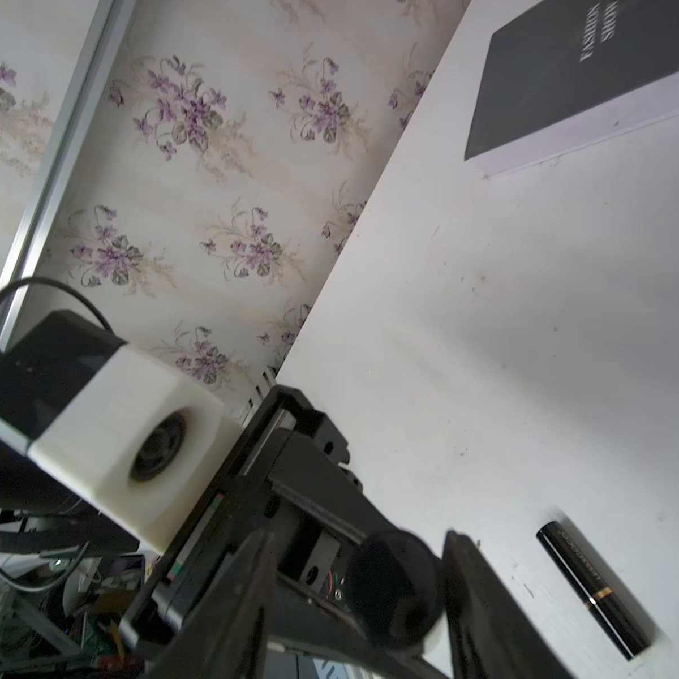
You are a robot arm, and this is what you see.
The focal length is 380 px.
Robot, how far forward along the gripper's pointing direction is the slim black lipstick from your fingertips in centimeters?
8.7cm.
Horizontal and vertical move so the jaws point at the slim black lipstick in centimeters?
Right: 16.0cm and down: 16.4cm.
